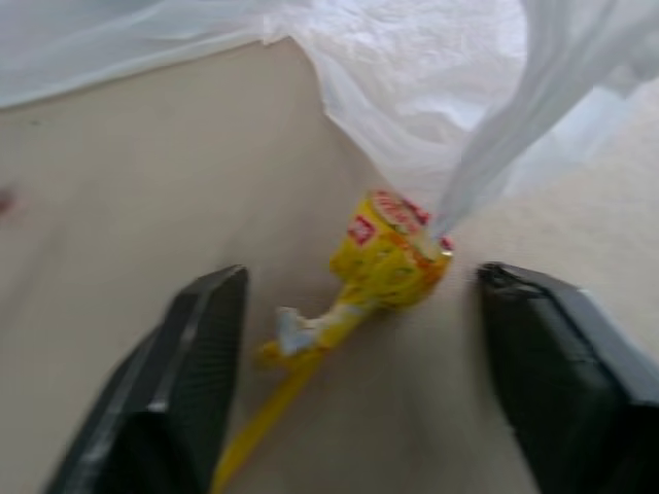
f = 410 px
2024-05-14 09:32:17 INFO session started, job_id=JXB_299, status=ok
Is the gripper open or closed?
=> Open
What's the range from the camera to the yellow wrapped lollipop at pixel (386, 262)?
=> From the lens, the yellow wrapped lollipop at pixel (386, 262) is about 4 inches away.
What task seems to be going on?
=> Picking up a wrapped candy
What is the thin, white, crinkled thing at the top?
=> A plastic bag or sheet
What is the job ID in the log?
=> The job ID is JXB_299.
